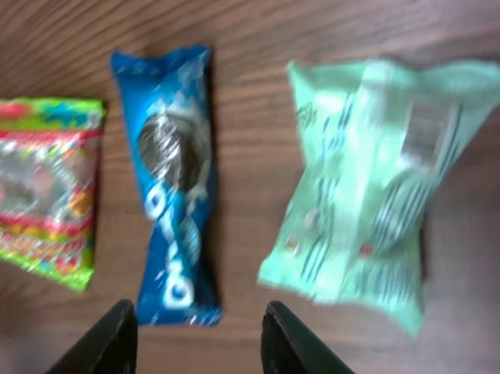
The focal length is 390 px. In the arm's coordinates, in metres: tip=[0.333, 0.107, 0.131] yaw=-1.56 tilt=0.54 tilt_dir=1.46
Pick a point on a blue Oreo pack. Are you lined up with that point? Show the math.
Blue Oreo pack: pixel (162, 82)
Spot straight below the gripper: (316, 181)
Gap right in the image ~ -0.089 m
Gap up in the image ~ 0.040 m
Image right, in the arm's axes = (cos(yaw), sin(yaw)) = (cos(-1.56), sin(-1.56)) = (0.011, -1.000)
Image up, in the arm's axes = (-sin(yaw), cos(yaw)) = (1.000, 0.011)
Move = gap right * image right + gap up * image up = -0.089 * (0.011, -1.000) + 0.040 * (1.000, 0.011) = (0.039, 0.089) m
Target = tip + move = (0.333, 0.107) + (0.039, 0.089) = (0.372, 0.196) m
Length of the move = sqrt(0.039**2 + 0.089**2) = 0.097 m
Lined up (within 0.02 m)? 0.097 >= 0.02, so no
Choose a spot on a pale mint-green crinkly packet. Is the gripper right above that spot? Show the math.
Pale mint-green crinkly packet: pixel (392, 118)
Spot straight below the gripper: (316, 181)
Gap right in the image ~ 0.028 m
Gap up in the image ~ 0.035 m
Image right, in the arm's axes = (cos(yaw), sin(yaw)) = (cos(-1.56), sin(-1.56)) = (0.011, -1.000)
Image up, in the arm's axes = (-sin(yaw), cos(yaw)) = (1.000, 0.011)
Move = gap right * image right + gap up * image up = 0.028 * (0.011, -1.000) + 0.035 * (1.000, 0.011) = (0.035, -0.028) m
Target = tip + move = (0.333, 0.107) + (0.035, -0.028) = (0.368, 0.079) m
Length of the move = sqrt(0.035**2 + (-0.028)**2) = 0.045 m
Lined up (within 0.02 m)? 0.045 >= 0.02, so no
